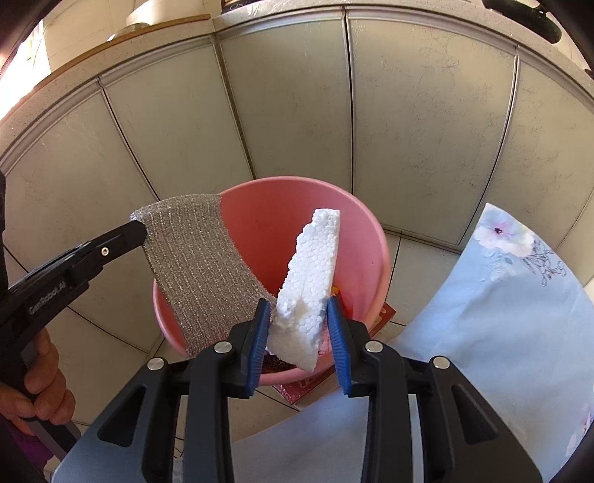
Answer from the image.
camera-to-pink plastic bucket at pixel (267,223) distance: 307 millimeters.
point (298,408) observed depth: 318 millimeters.
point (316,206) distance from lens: 268 millimeters.
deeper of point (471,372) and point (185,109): Point (185,109).
